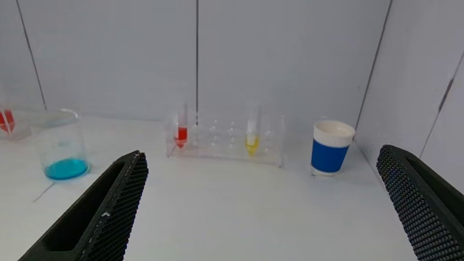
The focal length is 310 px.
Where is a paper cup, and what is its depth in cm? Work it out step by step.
Position in the image: (333, 132)
Opposite edges: (330, 175), (335, 121)
Size in the image = √((335 − 330)² + (175 − 121)²) = 54 px
Actual size ≈ 10.9 cm
Depth = focal length × actual size / size in the image = 310 × 10.9 / 54 = 62.6 cm
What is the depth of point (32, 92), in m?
0.772
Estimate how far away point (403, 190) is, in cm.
10.5
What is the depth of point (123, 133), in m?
0.708
